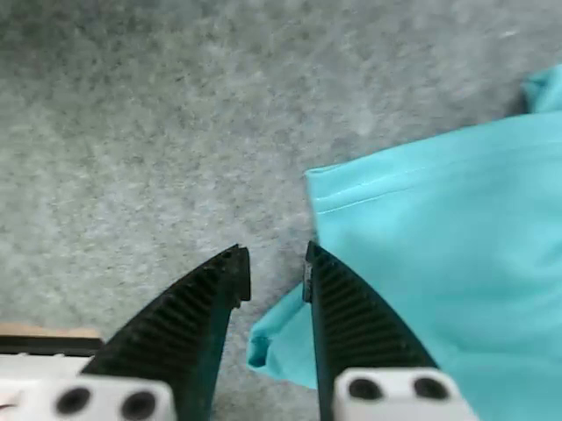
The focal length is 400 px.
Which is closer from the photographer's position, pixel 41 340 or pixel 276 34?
pixel 276 34

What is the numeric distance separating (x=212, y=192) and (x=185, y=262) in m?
0.033

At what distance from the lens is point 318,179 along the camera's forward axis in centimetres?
14.7

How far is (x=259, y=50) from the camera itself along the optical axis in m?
0.131

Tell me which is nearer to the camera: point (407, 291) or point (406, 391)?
point (406, 391)

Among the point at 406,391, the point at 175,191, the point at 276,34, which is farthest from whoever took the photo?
the point at 175,191

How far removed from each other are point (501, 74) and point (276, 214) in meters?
0.092

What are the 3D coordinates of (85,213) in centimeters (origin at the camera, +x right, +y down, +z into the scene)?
(-7.2, 0.3, 15.1)

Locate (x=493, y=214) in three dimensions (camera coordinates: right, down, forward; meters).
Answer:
(0.081, 0.003, 0.149)

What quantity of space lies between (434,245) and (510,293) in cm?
3.9

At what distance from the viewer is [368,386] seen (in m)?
0.077

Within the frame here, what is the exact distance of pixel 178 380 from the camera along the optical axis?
8.1cm

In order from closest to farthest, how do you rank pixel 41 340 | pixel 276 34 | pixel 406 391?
pixel 406 391 < pixel 276 34 < pixel 41 340

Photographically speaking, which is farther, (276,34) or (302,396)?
(302,396)

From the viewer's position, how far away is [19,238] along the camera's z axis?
15.3 centimetres

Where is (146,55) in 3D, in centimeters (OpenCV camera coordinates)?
(-4.2, -4.9, 13.1)

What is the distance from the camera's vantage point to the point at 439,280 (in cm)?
16.0

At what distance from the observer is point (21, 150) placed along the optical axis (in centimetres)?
14.1

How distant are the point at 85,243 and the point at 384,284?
11.9 centimetres

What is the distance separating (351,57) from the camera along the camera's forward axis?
0.132 meters

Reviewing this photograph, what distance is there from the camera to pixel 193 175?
0.482 ft

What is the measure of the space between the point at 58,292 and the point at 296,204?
0.104m

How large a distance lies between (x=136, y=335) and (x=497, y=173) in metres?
0.131
